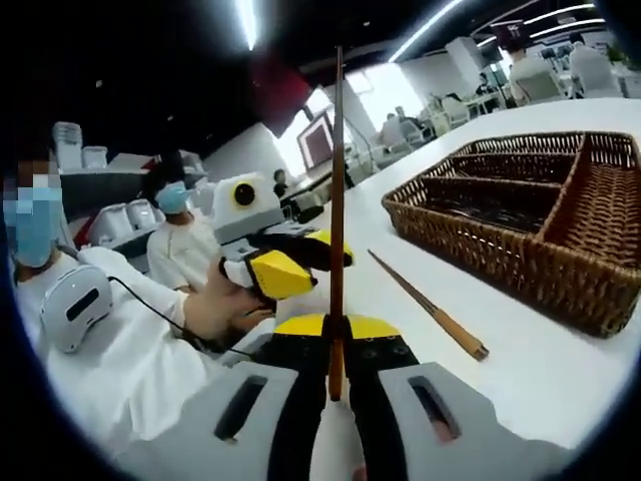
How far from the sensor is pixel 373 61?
12.049ft

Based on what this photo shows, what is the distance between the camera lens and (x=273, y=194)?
22.0 centimetres

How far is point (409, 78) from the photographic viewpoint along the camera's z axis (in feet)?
12.424

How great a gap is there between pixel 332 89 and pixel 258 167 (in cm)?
223.3

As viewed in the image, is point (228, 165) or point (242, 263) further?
point (228, 165)

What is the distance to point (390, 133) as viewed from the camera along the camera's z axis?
2.648 meters

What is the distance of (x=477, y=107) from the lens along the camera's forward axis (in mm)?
2721

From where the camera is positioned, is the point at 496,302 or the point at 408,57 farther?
the point at 408,57

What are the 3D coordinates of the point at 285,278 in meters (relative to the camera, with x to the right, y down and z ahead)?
(-0.026, 0.030, 0.115)

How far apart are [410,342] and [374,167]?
8.755 feet

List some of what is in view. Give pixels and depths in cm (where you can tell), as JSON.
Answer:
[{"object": "sleeve", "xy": [130, 371]}, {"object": "basket", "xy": [482, 251], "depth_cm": 13.7}, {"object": "thin dark brown utensil", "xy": [337, 180]}]

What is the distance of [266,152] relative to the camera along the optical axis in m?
3.792

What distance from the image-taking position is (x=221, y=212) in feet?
0.633

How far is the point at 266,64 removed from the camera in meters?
0.721

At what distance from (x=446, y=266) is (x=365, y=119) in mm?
4438

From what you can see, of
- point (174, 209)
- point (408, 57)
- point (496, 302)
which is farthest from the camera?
point (408, 57)

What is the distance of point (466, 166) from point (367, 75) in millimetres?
4740

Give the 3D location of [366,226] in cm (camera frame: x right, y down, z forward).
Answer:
(6.3, 0.5, 40.3)
